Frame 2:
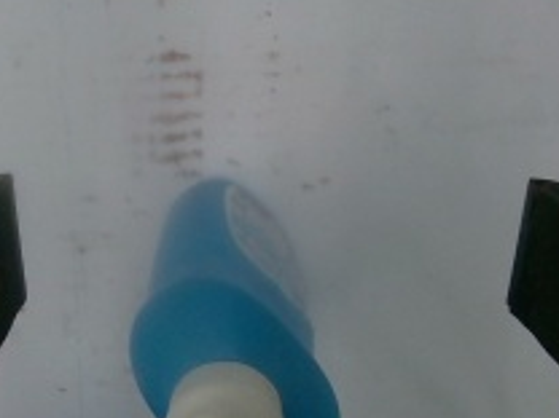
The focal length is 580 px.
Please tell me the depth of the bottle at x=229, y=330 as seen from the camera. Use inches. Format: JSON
{"result_in": 6.9}
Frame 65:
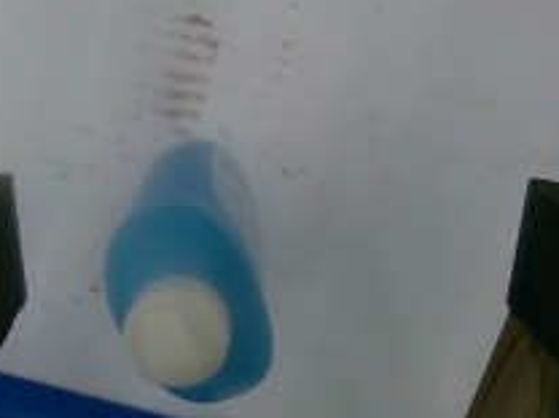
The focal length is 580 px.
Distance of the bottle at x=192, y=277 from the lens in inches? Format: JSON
{"result_in": 7.3}
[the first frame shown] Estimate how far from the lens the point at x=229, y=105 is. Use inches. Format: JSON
{"result_in": 12.7}
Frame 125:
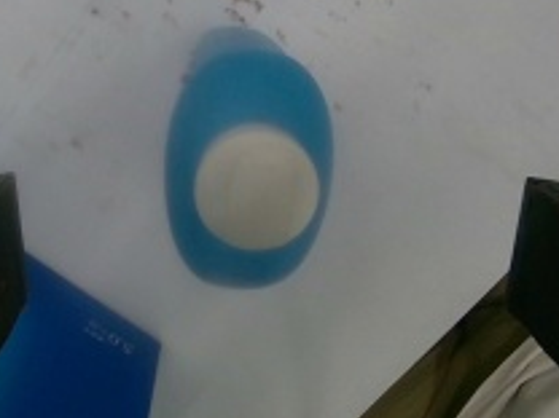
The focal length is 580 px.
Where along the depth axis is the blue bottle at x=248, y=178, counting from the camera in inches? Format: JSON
{"result_in": 5.7}
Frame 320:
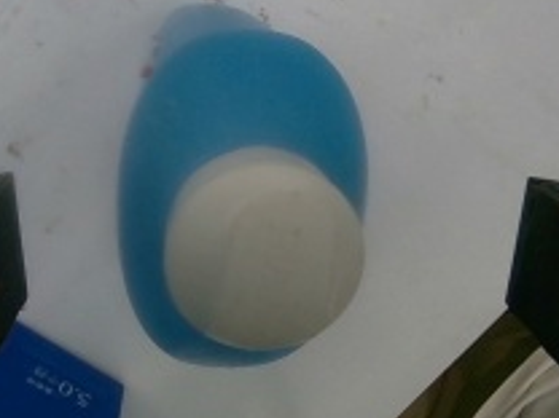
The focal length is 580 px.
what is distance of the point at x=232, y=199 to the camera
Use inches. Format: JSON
{"result_in": 3.4}
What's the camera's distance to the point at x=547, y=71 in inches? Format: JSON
{"result_in": 11.7}
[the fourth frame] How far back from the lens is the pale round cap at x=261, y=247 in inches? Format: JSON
{"result_in": 3.4}
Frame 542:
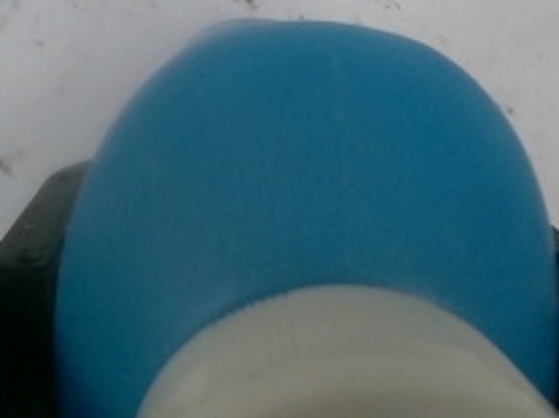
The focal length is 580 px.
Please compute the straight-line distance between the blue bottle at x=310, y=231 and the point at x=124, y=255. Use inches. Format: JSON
{"result_in": 0.9}
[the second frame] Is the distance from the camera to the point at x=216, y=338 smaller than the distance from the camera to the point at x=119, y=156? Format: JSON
{"result": true}
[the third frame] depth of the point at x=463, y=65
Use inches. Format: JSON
{"result_in": 13.5}
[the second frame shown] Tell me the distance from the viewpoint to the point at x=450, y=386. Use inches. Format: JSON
{"result_in": 15.9}
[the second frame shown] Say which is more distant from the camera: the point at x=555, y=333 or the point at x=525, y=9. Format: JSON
{"result": "point at x=525, y=9"}
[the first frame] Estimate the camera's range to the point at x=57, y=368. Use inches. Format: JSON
{"result_in": 14.0}
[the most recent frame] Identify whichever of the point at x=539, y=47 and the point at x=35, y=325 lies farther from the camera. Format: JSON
{"result": "point at x=539, y=47"}
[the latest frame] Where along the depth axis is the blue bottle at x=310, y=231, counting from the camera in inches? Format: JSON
{"result_in": 2.7}
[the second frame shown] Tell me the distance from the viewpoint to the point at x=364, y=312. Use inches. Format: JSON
{"result_in": 15.3}
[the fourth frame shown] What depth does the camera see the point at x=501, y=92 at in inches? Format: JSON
{"result_in": 11.7}
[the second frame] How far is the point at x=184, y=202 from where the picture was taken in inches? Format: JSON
{"result_in": 8.3}
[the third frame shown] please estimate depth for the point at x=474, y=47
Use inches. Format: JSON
{"result_in": 13.4}
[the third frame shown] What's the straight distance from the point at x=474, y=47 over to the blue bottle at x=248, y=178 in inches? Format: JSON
{"result_in": 9.5}
